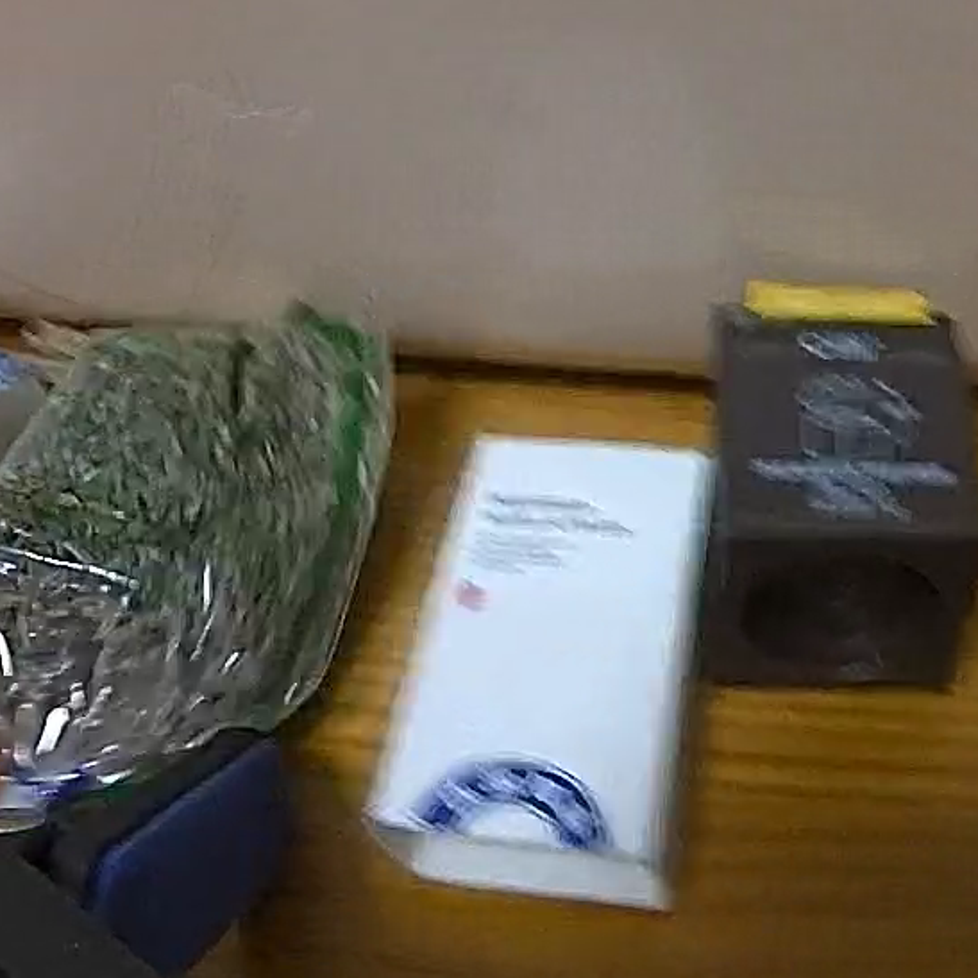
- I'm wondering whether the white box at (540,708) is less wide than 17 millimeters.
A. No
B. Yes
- A
